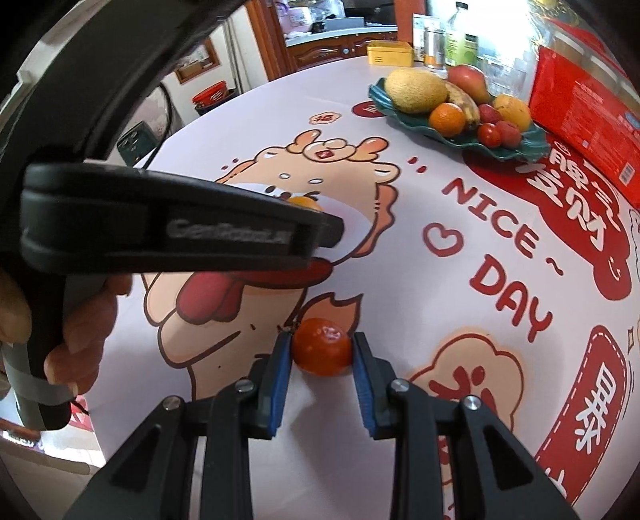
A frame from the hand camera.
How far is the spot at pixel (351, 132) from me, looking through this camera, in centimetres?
23.4 centimetres
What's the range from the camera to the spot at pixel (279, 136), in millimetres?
253 millimetres
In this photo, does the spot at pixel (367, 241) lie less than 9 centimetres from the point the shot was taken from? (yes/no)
No
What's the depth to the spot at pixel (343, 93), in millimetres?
302 millimetres
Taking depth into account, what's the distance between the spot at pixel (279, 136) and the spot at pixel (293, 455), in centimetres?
30.2 centimetres
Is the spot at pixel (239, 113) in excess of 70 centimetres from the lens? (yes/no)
No
